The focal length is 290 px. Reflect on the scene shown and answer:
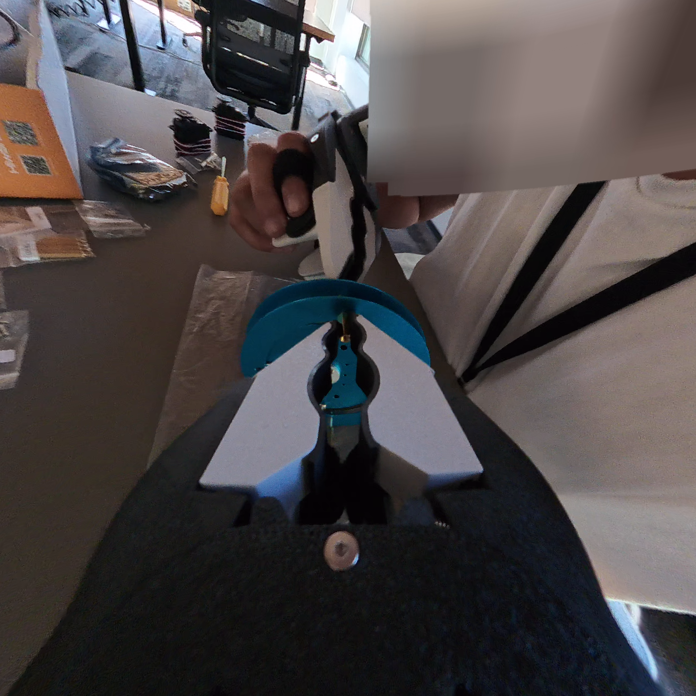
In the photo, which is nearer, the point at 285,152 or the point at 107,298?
the point at 285,152

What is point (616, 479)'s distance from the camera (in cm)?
18.1

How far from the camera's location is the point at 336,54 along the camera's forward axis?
4.15 m

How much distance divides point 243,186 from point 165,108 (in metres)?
0.42

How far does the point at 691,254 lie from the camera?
0.15 metres

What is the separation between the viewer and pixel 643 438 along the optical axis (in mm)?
168

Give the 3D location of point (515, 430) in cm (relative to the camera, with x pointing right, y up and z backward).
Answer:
(14.2, -7.0, -24.8)

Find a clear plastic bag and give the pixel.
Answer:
(211,320)

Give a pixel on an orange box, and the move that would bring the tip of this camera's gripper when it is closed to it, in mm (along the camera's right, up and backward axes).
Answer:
(26, 150), offset (-268, 150, -91)

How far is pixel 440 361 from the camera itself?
32.1 centimetres

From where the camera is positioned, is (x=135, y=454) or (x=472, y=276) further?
(x=472, y=276)

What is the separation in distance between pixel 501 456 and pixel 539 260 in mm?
218

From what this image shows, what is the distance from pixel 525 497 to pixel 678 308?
0.18m

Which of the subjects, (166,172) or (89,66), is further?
(89,66)

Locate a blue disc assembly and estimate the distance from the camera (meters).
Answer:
(301,312), 0.151 meters

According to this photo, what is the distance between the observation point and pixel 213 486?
2.50 inches

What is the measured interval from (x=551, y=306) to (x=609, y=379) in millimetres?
66

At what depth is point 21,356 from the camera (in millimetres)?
191

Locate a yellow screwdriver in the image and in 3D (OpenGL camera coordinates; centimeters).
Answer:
(218,192), at (-15.5, 18.7, -35.1)

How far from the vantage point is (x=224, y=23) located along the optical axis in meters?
1.53

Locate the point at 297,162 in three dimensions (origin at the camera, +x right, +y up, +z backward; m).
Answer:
(-0.032, 0.118, -0.187)

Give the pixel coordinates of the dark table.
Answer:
[94,339]
